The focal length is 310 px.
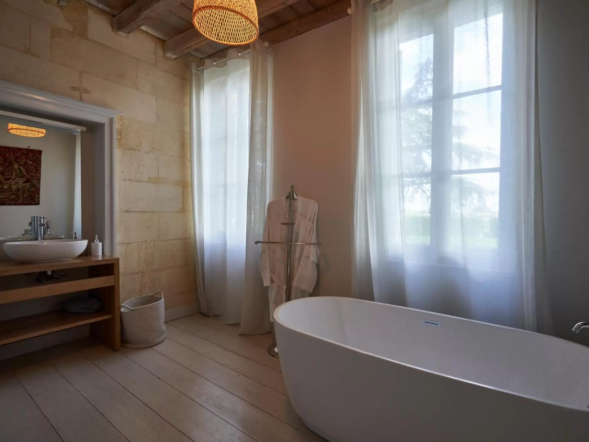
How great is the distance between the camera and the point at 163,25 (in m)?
2.91

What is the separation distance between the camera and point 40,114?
248cm

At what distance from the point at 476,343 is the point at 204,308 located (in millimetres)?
2597

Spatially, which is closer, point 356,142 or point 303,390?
point 303,390

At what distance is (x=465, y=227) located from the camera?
1.82 metres

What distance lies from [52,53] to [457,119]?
9.67 ft

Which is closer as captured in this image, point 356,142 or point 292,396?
point 292,396

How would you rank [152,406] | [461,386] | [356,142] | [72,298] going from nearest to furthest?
[461,386] < [152,406] < [356,142] < [72,298]

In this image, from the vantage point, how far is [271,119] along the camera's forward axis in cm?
288

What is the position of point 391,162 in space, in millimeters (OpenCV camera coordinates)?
(658, -397, 2103)

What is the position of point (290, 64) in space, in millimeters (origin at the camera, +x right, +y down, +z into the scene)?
(-27, -1396, 2811)

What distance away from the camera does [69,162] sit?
8.72 feet

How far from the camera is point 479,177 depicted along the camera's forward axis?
1.78m

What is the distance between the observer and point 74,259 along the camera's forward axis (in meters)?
2.47

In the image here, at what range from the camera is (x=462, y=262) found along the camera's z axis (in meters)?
1.85

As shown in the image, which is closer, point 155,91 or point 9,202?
point 9,202

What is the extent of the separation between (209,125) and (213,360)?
7.18ft

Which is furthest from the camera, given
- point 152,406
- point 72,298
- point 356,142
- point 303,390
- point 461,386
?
point 72,298

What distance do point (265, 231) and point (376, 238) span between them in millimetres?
977

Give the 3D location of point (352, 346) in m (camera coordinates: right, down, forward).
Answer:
(0.38, 0.82, 2.03)

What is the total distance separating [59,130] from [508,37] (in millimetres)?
3189

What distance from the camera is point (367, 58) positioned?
214 cm

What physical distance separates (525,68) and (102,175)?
122 inches
